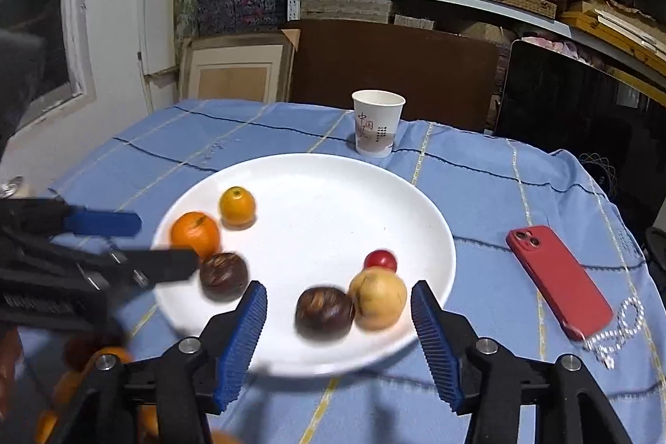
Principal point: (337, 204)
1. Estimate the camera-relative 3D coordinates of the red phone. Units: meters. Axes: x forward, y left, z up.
(0.215, -0.228, -0.091)
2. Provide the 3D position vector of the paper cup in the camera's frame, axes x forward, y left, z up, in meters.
(0.376, -0.049, 0.128)
